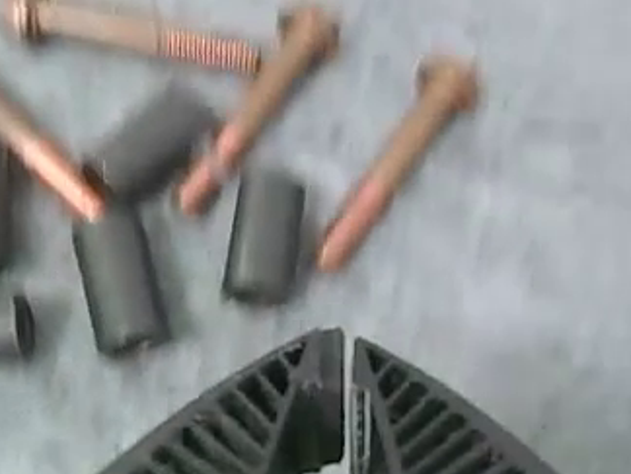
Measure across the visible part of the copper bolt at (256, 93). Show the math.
Actual span ≈ 7.2 cm
Edges: (175, 194), (324, 11)
Span in pixels = √((324 - 175)² + (194 - 11)²) = 236 px
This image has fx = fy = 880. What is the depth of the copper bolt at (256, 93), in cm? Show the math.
Distance from the camera = focal length · actual span / span in pixels = 880 · 7.2 / 236 = 26.8 cm
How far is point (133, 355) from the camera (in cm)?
22.2
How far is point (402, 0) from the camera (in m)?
0.29
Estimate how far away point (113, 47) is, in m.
0.27
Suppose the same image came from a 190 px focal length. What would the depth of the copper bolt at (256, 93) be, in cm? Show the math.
Distance from the camera = focal length · actual span / span in pixels = 190 · 7.2 / 236 = 5.8 cm
